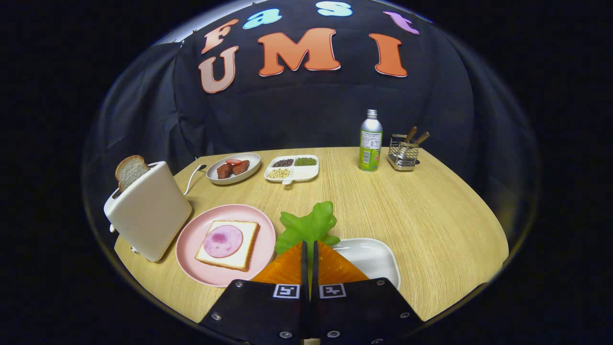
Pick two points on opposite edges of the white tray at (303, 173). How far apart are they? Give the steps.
Actual span ~ 17.4 cm
Opposite edges: (264, 171), (318, 167)
Span in pixels = sqrt((318 - 264)**2 + (171 - 167)**2) = 54 px
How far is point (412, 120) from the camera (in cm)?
58.4
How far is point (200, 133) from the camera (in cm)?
85.7
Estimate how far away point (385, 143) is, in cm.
69.3
